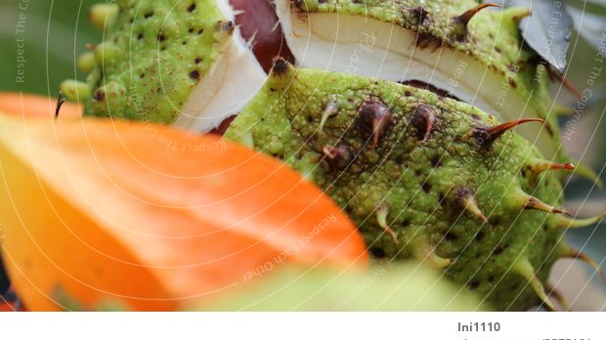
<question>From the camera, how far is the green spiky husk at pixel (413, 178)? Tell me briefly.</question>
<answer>Estimated at 13.9 centimetres.</answer>
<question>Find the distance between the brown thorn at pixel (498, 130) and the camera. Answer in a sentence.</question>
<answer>The depth is 14.1 centimetres.</answer>
